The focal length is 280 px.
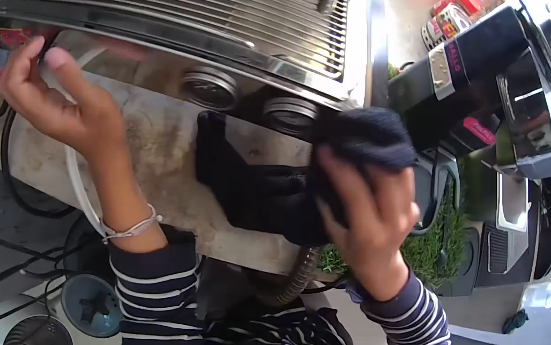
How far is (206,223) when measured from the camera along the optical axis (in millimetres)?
274

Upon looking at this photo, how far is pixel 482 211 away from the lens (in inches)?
16.29

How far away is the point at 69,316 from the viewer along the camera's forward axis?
258 millimetres

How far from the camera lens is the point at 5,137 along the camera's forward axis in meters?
0.184

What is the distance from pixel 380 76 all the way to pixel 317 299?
0.422 meters

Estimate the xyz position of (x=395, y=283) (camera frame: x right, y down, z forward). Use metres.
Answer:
(0.112, 0.101, 0.221)

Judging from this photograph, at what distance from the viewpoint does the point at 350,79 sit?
0.178 m

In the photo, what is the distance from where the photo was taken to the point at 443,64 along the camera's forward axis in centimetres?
24.2

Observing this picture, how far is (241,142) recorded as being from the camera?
299 millimetres

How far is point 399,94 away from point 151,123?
29.7 cm

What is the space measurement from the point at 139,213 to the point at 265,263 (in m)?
0.143

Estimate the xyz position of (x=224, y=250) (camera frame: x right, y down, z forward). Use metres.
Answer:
(-0.050, 0.081, 0.275)

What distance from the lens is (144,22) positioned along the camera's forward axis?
13.9cm

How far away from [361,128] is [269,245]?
0.578ft

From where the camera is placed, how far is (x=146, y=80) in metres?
0.270

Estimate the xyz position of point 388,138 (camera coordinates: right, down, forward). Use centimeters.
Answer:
(7.4, -2.0, 16.8)
